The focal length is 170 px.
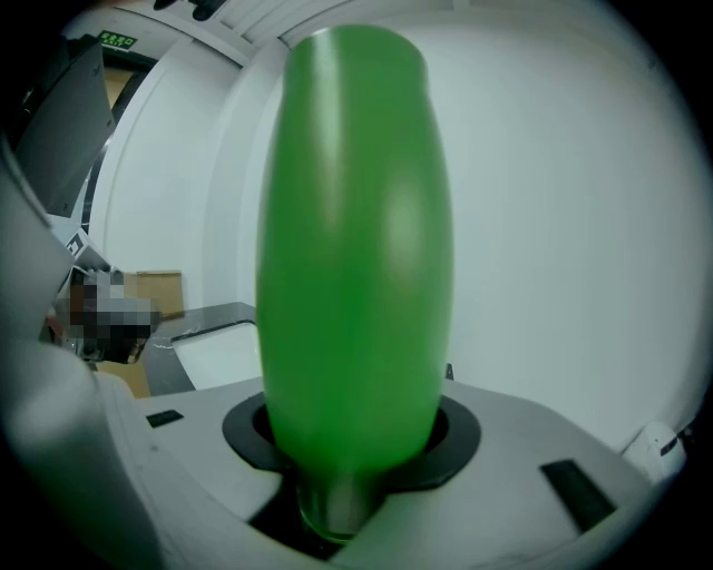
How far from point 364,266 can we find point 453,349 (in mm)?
492

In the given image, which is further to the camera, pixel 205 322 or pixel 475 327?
pixel 205 322

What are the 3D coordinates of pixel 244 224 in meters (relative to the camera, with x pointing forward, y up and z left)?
(0.754, 0.307, 0.565)

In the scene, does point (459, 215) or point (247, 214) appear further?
point (247, 214)

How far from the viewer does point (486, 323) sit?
0.37 meters

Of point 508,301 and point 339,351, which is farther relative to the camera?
point 508,301

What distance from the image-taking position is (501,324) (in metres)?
0.35

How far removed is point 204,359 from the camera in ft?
1.09

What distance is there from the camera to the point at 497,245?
0.34m

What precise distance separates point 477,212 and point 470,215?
20 mm

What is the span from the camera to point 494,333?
358 mm

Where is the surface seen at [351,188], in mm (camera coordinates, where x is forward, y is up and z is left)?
(39, 24, 1)

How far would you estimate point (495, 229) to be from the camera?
0.34 meters

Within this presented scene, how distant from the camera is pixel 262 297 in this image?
0.05 m

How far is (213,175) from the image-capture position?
23.22 inches

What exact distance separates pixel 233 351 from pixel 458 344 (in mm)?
632

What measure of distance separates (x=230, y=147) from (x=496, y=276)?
1250mm

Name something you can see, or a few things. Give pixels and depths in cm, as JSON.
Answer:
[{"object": "bottle", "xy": [357, 245], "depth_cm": 3.9}]
